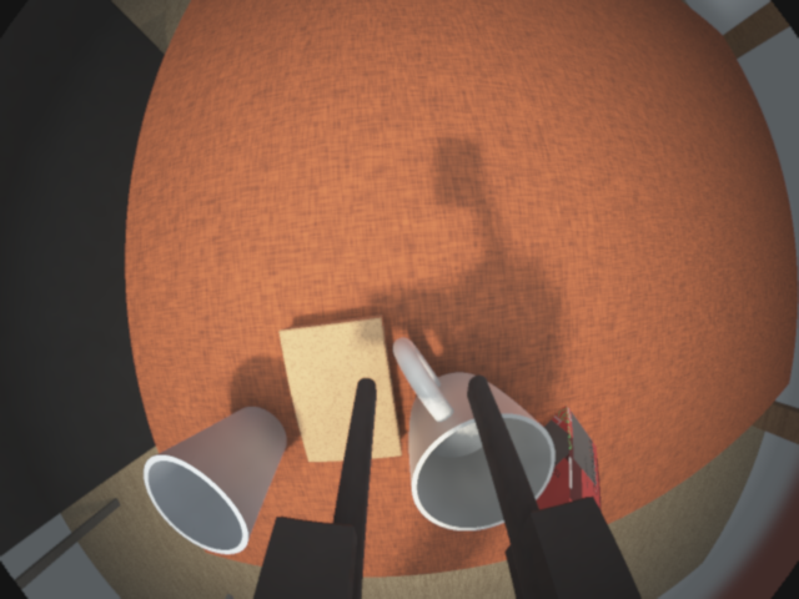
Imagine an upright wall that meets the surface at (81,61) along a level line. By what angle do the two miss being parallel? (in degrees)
0
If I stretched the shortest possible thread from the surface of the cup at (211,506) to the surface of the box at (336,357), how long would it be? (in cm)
2
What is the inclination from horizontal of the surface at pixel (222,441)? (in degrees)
84
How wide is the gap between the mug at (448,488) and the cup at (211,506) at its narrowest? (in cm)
8
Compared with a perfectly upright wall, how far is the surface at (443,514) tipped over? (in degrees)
1
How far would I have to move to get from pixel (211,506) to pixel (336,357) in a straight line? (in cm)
13
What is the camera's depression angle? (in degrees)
88
